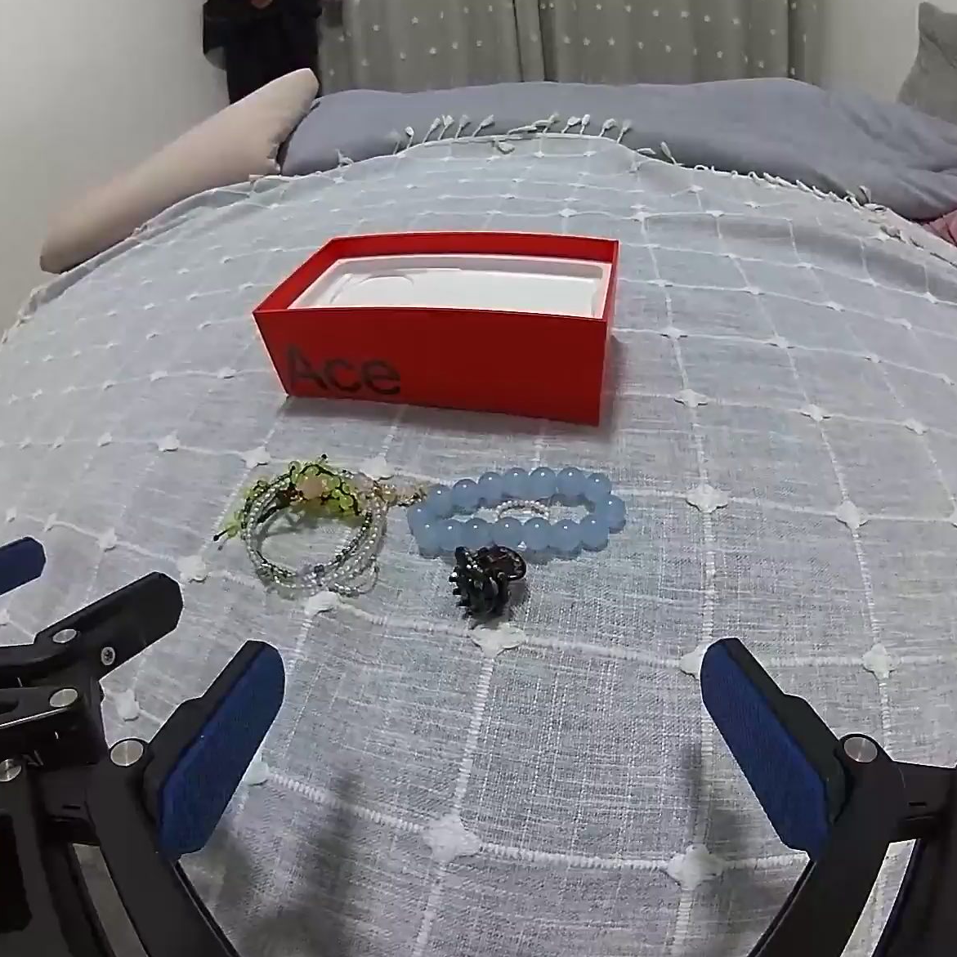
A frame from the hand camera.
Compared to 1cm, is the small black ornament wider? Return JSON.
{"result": true}
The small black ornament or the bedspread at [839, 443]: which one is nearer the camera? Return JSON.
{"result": "small black ornament"}
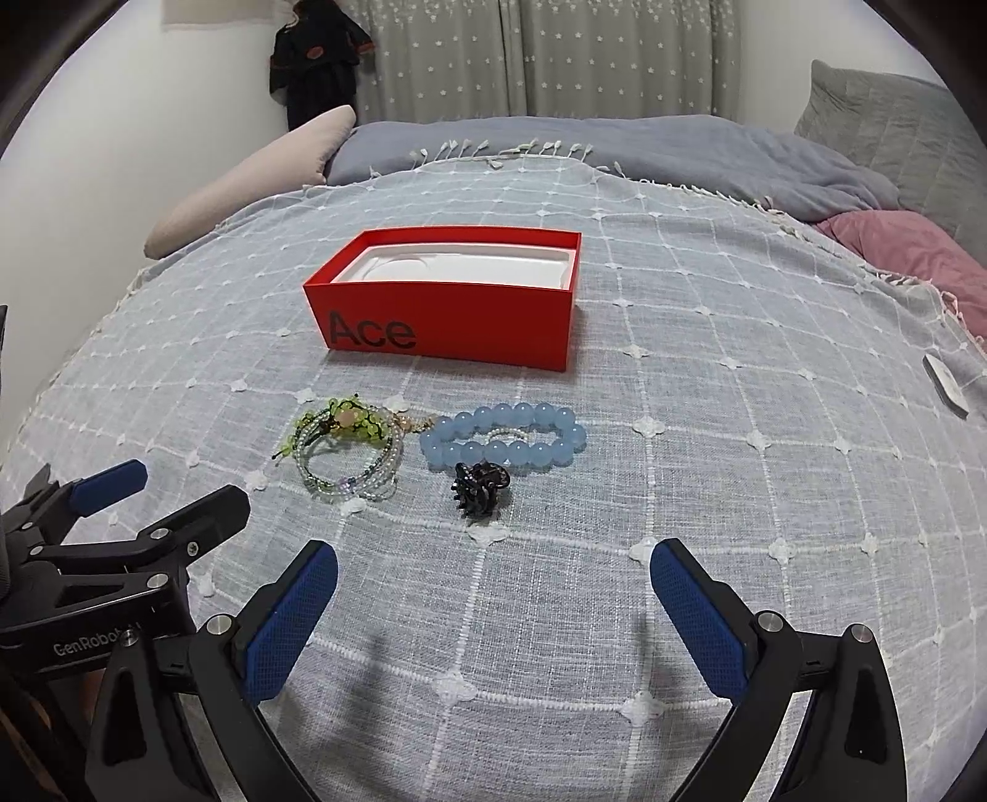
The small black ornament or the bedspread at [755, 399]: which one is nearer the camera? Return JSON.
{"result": "small black ornament"}
